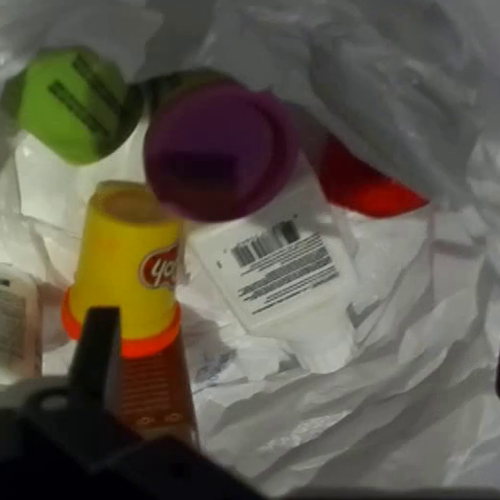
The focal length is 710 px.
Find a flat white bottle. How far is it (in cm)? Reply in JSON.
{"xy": [278, 274], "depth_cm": 29.2}
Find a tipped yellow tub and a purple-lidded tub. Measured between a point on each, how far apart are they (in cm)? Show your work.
Tipped yellow tub: pixel (126, 260), depth ≈ 26.9 cm
Purple-lidded tub: pixel (221, 153), depth ≈ 23.4 cm
Gap in the image plane ≈ 5.0 cm
Depth gap = 26.9 - 23.4 = 3.5 cm
Distance = √(gap in the image plane² + depth gap²) = √(5.0² + 3.5²) = 6.1 cm
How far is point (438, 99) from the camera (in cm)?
21.9
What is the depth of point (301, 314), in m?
0.310
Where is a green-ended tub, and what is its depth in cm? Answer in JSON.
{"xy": [72, 106], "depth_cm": 21.8}
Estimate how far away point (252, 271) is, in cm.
28.8
